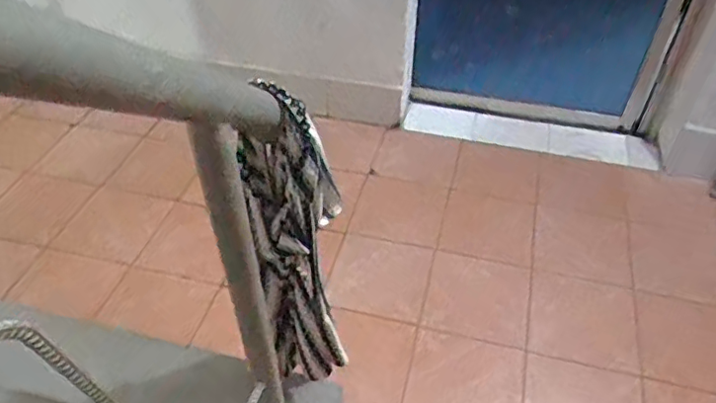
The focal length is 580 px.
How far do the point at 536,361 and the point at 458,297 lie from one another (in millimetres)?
257

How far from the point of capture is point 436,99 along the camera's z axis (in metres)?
2.219

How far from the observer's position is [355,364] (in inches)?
56.79

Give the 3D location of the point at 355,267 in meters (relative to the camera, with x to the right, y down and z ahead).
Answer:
(-0.009, 0.194, 1.711)

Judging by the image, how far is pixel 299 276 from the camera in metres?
0.984

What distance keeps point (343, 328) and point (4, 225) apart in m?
1.160

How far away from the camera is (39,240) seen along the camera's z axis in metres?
1.851

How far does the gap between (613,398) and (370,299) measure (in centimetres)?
67.2

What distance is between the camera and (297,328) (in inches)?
43.20

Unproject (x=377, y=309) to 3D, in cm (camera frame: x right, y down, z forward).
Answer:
(5.4, 29.7, 158.5)

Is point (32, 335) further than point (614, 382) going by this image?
No

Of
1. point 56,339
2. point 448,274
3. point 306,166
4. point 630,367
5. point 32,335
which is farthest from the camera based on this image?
point 448,274

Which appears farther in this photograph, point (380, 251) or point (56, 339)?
point (380, 251)

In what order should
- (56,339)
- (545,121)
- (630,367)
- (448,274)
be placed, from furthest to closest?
1. (545,121)
2. (448,274)
3. (630,367)
4. (56,339)

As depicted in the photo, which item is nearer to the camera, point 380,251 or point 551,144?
point 380,251

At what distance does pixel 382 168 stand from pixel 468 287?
0.586 meters

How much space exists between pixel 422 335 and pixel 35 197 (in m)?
1.276

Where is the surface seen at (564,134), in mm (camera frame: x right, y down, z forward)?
(761, -246, 2127)

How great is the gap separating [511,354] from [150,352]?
34.92 inches

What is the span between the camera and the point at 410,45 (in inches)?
73.21

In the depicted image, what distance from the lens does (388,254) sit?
1.732m

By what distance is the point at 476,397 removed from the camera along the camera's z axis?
144.1 centimetres

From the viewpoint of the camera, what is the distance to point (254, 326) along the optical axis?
87.0cm
